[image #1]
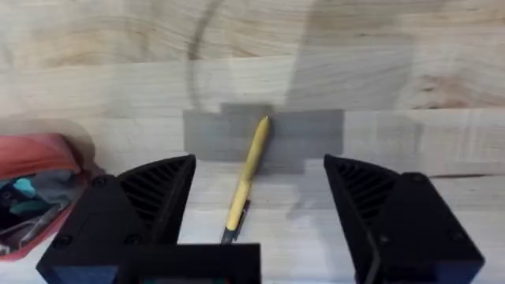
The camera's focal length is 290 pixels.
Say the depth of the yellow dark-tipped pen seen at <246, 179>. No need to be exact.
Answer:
25 centimetres
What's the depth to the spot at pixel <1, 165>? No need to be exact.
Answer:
20 centimetres
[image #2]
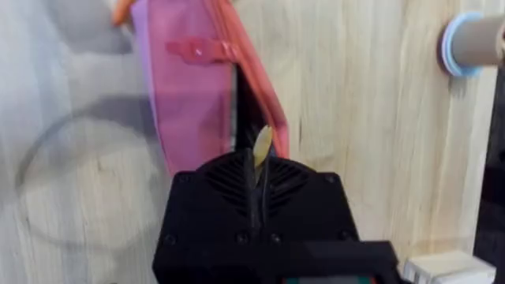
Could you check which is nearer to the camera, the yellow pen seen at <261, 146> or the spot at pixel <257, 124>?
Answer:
the yellow pen seen at <261, 146>
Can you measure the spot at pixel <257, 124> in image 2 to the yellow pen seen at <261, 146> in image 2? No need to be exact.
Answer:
6 centimetres
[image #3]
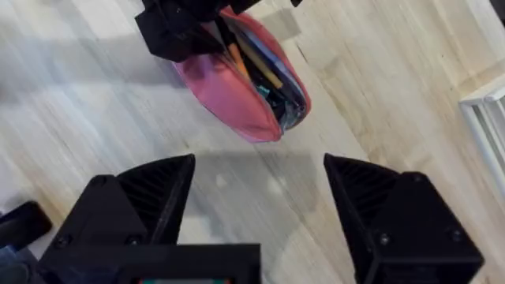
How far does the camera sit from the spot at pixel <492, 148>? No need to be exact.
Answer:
45 centimetres
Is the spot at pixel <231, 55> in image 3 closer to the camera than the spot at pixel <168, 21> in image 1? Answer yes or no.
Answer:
no
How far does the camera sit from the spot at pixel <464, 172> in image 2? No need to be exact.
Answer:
43 centimetres
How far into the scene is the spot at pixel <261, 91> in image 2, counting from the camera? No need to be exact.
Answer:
22 centimetres
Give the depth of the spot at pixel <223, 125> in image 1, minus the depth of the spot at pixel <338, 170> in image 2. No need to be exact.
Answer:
-12 centimetres
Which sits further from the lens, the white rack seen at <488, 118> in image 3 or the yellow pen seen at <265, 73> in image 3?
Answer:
the white rack
